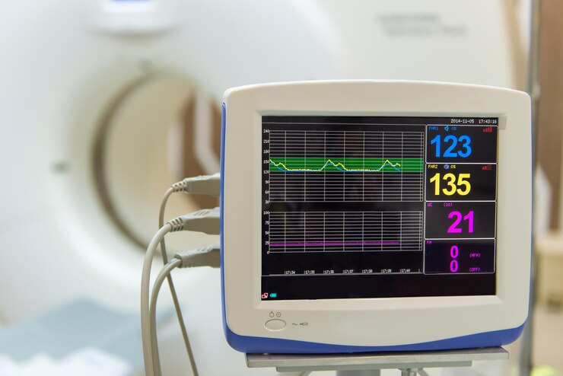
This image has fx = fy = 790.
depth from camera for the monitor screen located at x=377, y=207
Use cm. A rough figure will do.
The camera is 82 cm from the monitor screen located at x=377, y=207.

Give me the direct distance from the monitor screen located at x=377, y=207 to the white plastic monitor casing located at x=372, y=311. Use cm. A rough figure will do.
About 11 cm apart.

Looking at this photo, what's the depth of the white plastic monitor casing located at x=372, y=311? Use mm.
Depth: 813 mm.

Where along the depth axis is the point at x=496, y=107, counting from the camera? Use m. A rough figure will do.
It's about 0.81 m away.

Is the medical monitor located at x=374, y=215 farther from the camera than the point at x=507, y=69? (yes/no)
No.

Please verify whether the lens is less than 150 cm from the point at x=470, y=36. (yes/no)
Yes.

